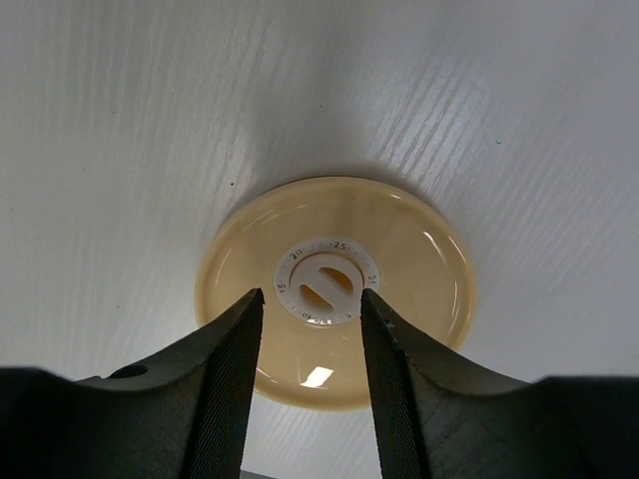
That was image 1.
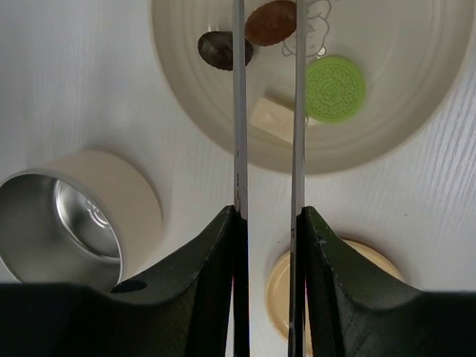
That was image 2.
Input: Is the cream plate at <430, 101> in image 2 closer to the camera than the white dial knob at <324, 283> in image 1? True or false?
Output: false
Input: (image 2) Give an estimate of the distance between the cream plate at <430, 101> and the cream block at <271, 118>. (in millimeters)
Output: approximately 101 millimeters
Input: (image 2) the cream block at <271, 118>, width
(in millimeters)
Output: approximately 21 millimeters
